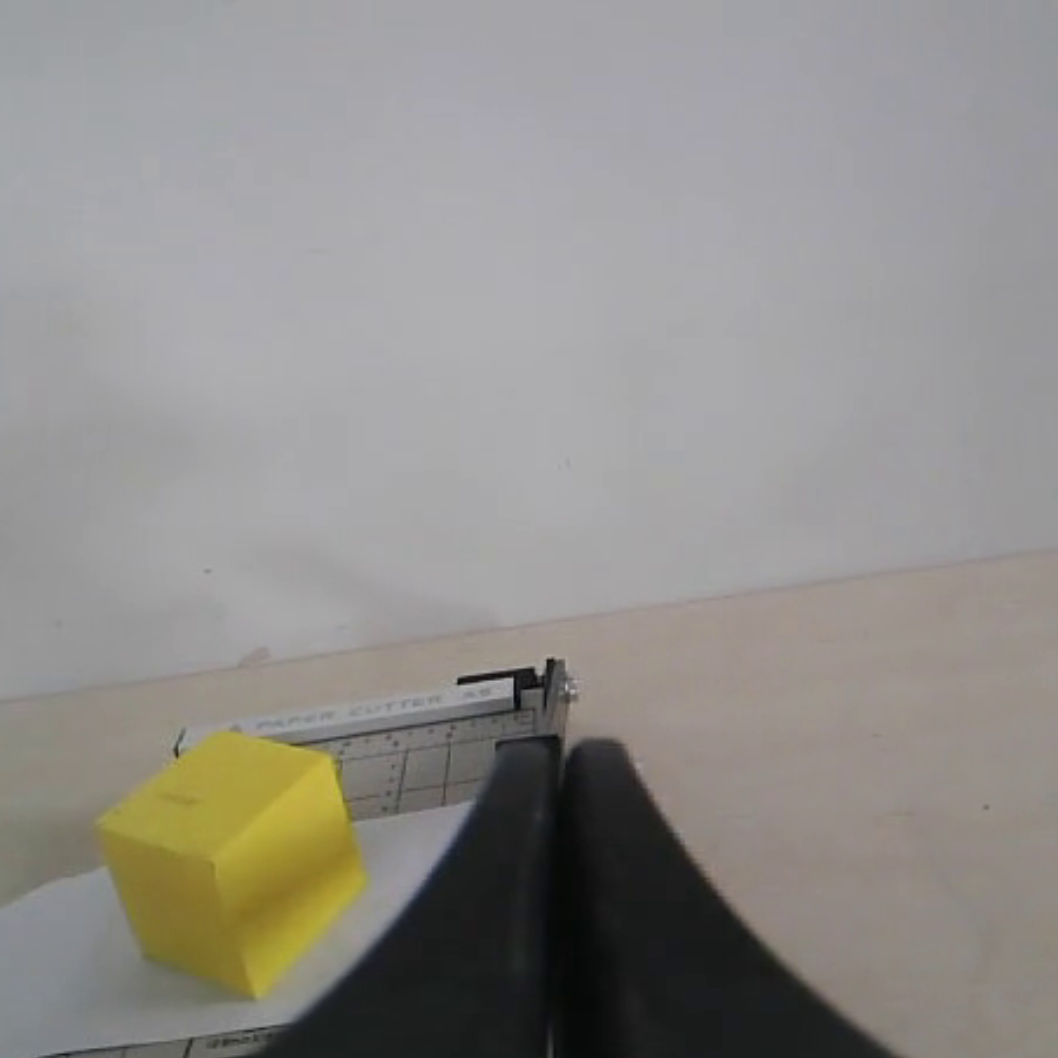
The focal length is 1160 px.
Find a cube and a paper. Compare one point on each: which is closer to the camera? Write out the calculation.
Cube: pixel (231, 855), depth ≈ 39.2 cm
Paper: pixel (48, 974), depth ≈ 43.8 cm
Depths: 39.2 < 43.8
Closer to the camera: cube
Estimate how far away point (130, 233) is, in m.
0.616
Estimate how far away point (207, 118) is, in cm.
59.0
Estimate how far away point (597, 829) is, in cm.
9.7
